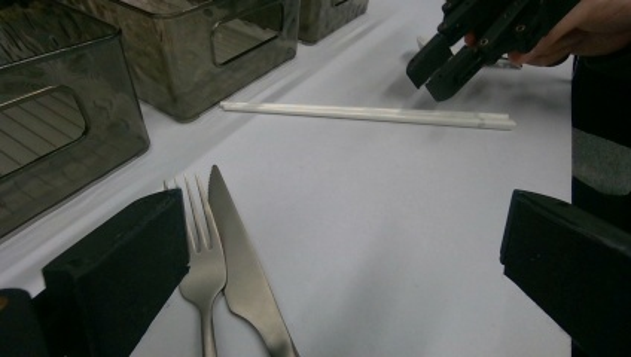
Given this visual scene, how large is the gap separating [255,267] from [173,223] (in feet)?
0.310

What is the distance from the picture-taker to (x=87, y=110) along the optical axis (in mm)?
165

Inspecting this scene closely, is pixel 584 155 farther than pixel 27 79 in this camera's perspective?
Yes

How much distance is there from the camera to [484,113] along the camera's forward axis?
28.8 centimetres

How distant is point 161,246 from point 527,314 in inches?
7.05

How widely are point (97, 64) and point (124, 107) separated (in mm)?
29

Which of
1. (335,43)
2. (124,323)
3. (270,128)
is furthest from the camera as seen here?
(335,43)

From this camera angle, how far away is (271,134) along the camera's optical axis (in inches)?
9.37

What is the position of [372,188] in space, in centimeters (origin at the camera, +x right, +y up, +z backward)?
(3.9, -0.7, -21.2)

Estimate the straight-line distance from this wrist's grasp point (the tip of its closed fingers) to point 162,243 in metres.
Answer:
0.060

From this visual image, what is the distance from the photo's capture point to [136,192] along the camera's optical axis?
18.9cm

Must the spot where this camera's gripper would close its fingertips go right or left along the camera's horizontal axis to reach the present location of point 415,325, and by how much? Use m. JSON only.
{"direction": "right", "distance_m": 0.038}

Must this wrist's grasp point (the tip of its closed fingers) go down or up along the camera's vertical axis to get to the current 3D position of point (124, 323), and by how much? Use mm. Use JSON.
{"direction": "down", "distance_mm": 21}

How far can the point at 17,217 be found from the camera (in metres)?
0.159

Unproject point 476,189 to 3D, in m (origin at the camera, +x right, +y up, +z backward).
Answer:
(0.113, -0.008, -0.223)

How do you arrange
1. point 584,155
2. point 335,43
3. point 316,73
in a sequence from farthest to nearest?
1. point 584,155
2. point 335,43
3. point 316,73

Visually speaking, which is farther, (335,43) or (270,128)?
(335,43)

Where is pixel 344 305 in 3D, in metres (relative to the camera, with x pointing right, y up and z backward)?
(0.015, -0.062, -0.157)

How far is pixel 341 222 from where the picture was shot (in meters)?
0.191

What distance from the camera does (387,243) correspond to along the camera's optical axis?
0.184m

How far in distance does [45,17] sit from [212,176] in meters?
0.143

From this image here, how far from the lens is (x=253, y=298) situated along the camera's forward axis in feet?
0.505

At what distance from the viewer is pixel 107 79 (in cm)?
16.8

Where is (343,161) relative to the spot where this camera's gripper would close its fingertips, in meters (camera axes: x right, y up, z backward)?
(0.010, 0.018, -0.115)

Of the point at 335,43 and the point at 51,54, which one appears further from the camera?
the point at 335,43

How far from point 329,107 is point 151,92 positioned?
5.34 inches

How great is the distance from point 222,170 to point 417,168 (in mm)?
135
